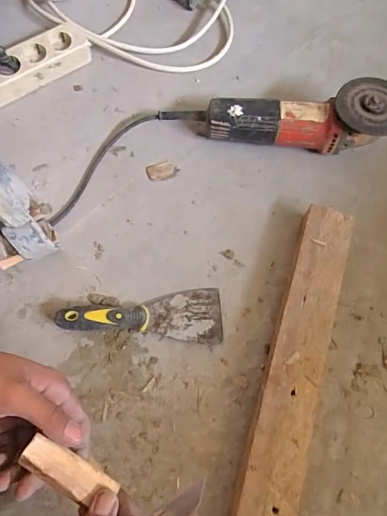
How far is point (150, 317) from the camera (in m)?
0.455
